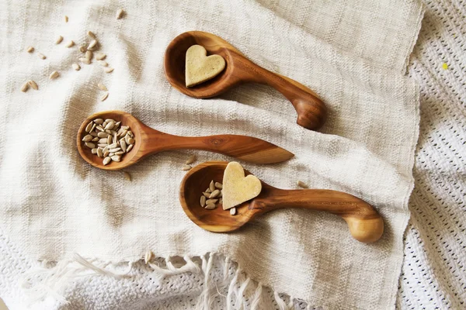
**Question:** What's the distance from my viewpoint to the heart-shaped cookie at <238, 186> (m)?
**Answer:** The heart-shaped cookie at <238, 186> sits about 0.723 m away.

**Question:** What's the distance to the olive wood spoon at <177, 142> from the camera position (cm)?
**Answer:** It's roughly 73.3 cm from the lens.

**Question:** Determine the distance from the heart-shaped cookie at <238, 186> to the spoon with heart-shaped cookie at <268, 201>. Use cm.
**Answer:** Straight line: 3.2 cm.

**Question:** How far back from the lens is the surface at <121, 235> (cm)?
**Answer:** It's about 73.0 cm away.

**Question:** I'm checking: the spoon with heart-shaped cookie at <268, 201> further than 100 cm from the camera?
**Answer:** No.

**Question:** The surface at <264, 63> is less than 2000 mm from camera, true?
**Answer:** Yes.

